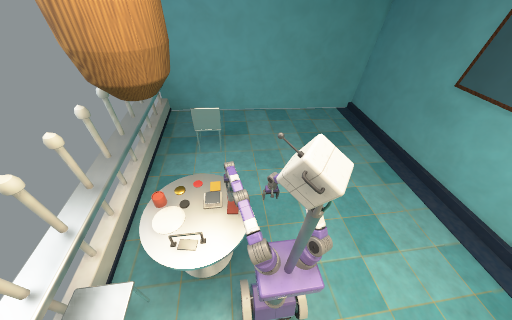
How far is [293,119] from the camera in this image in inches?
175.53

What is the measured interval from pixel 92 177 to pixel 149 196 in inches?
32.91

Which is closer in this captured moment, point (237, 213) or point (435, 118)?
point (237, 213)

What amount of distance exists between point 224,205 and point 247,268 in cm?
83.6

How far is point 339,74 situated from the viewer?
175.49 inches

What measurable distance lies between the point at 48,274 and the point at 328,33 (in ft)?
16.459

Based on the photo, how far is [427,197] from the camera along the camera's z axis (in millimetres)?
2945

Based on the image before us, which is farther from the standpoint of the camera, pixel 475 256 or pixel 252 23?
pixel 252 23

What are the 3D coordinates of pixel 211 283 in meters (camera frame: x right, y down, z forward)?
(-0.448, 1.244, 1.962)

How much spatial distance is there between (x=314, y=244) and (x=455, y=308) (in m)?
2.112

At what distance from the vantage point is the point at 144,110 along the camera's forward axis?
2.937m

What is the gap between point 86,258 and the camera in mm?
1808

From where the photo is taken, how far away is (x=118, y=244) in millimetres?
2103

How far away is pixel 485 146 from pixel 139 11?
3.875 metres

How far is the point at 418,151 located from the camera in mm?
3313

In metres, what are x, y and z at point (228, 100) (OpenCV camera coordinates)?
(-0.634, -1.372, 4.492)

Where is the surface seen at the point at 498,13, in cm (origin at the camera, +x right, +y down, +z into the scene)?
(283.1, -171.0, 227.4)

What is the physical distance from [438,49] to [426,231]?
2.668 m

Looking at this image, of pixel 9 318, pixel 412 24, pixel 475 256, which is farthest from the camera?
pixel 412 24

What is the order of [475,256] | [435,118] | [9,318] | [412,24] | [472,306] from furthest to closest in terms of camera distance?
[412,24] > [435,118] > [475,256] > [472,306] > [9,318]

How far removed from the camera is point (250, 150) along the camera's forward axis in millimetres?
3547

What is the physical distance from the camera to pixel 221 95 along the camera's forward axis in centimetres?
438.8
